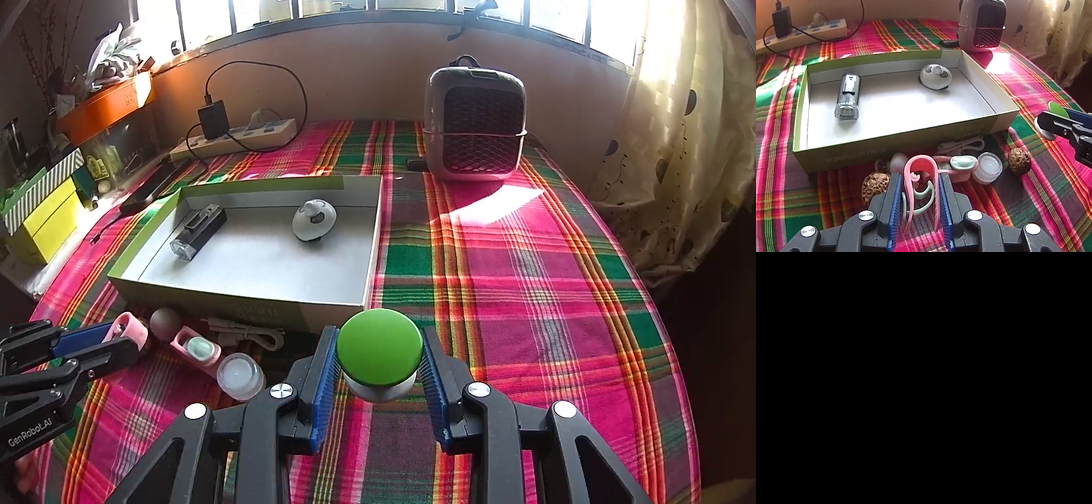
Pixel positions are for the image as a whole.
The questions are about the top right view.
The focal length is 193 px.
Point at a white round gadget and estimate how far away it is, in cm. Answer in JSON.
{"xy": [935, 76], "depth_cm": 25.8}
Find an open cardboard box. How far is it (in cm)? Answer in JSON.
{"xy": [893, 144], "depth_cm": 16.7}
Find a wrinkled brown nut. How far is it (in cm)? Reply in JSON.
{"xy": [873, 187], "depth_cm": 13.5}
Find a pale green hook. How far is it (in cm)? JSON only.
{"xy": [923, 198], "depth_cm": 11.8}
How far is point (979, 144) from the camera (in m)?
0.20
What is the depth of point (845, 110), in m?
0.20
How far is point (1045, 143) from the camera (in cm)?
22.4
